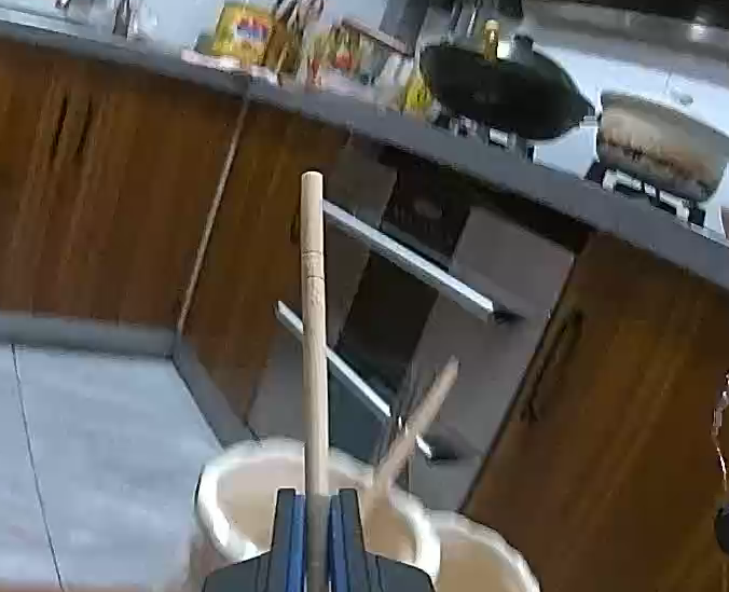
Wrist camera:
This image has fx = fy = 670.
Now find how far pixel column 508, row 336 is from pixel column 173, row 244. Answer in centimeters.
around 105.0 cm
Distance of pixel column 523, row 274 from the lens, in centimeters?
around 82.6 cm
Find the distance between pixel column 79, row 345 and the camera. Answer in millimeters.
around 1586 mm
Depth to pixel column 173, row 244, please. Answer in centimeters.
around 162.7 cm
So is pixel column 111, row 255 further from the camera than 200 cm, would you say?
no
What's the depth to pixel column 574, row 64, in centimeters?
around 149.6 cm
